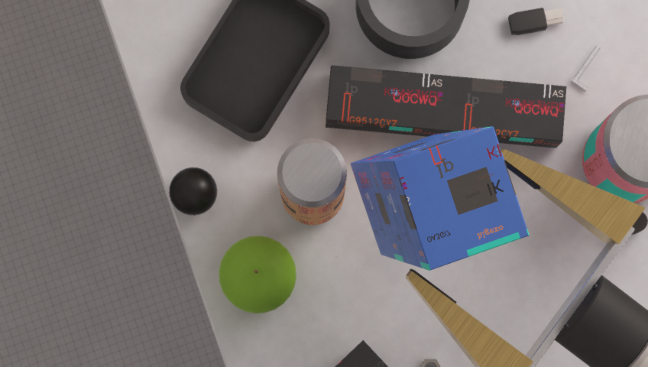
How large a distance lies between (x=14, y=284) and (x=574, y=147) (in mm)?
1080

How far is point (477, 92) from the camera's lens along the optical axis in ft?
4.32

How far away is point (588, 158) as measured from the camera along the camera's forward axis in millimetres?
1311

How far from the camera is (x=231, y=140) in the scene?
1349 mm

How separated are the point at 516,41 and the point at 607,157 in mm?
167

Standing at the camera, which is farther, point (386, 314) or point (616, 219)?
point (386, 314)

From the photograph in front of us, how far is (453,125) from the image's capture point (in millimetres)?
1314

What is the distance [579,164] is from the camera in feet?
4.42

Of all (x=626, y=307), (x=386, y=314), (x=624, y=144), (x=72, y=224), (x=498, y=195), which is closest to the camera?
(x=498, y=195)

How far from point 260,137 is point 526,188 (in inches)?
8.93

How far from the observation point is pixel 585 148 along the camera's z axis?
1.33 meters

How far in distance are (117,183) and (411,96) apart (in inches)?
38.48

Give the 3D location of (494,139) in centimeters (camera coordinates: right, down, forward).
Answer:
(10.7, -2.8, 100.6)

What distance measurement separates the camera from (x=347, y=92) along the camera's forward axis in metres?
1.32

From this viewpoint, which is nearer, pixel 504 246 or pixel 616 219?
pixel 616 219

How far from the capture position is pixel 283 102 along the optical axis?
133.3 centimetres

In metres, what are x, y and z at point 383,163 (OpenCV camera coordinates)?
(0.039, -0.013, 1.038)
